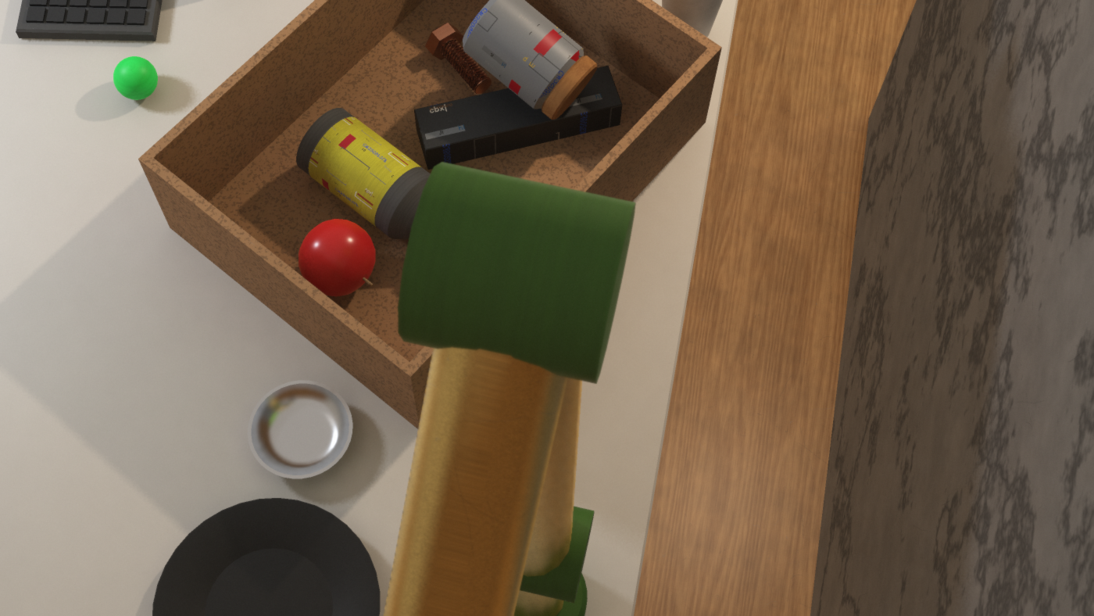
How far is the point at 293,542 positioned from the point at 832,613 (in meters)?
0.97

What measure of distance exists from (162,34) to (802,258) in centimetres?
125.5

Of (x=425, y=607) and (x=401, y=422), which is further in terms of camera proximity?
(x=401, y=422)

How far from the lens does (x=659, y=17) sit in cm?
126.3

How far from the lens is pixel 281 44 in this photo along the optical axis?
1.25 metres

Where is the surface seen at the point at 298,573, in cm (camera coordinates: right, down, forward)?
(-20.0, 21.3, 116.5)

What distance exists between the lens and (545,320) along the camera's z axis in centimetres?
48.4

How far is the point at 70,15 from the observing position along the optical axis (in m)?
1.38

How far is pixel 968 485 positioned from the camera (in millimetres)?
1317

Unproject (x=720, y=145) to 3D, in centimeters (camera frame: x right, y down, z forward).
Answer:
(29.1, -27.3, 244.0)

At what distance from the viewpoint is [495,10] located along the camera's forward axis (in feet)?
4.12

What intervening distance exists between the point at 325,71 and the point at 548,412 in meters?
0.88

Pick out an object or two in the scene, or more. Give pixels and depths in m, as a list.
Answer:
- bolt (454, 54): 1.353 m
- bowl (300, 429): 1.217 m

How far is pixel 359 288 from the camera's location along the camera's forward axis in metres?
1.27

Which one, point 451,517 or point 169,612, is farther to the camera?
point 169,612

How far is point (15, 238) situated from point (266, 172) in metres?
0.23

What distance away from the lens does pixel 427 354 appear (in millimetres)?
1122

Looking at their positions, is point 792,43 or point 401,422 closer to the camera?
point 401,422
